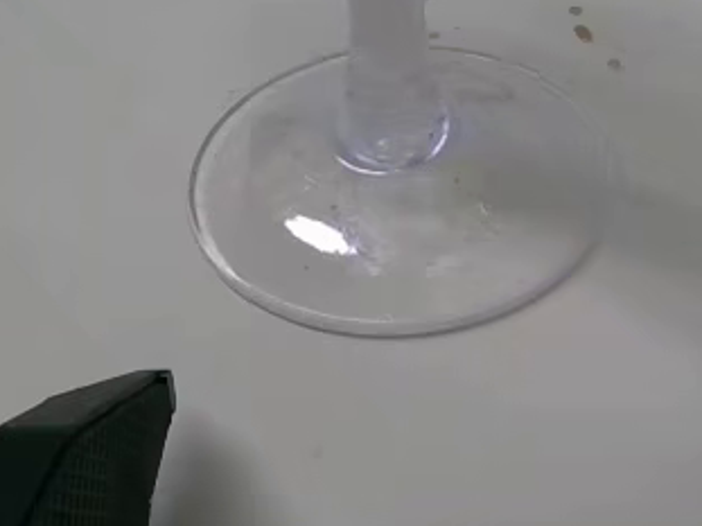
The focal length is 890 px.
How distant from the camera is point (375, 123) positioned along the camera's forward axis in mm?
141

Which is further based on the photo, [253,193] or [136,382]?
[253,193]

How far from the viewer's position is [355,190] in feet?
0.47

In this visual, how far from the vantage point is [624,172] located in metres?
0.14

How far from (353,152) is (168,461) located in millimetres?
60

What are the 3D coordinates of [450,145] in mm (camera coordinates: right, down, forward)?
(17, -19, 146)

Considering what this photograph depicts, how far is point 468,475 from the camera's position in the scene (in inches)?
4.15

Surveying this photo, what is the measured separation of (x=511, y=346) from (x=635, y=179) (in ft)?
0.13

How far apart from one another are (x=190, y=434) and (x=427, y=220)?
4.9 centimetres

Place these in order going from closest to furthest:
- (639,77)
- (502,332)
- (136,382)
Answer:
1. (136,382)
2. (502,332)
3. (639,77)

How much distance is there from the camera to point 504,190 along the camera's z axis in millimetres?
138

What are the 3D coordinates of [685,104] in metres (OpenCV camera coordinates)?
(0.057, -0.027, 0.150)

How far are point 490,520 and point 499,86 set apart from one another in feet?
0.28

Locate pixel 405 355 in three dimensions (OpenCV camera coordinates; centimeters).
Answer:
(0.8, 1.3, 12.0)

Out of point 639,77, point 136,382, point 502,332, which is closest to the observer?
point 136,382

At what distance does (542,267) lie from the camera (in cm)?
12.8

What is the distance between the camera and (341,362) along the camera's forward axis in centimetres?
12.1

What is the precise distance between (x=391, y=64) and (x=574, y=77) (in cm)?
4.2

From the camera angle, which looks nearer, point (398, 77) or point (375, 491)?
point (375, 491)

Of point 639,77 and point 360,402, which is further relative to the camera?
point 639,77

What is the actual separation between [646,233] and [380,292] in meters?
0.04

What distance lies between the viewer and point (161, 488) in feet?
0.35

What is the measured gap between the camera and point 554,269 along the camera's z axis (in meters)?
0.13
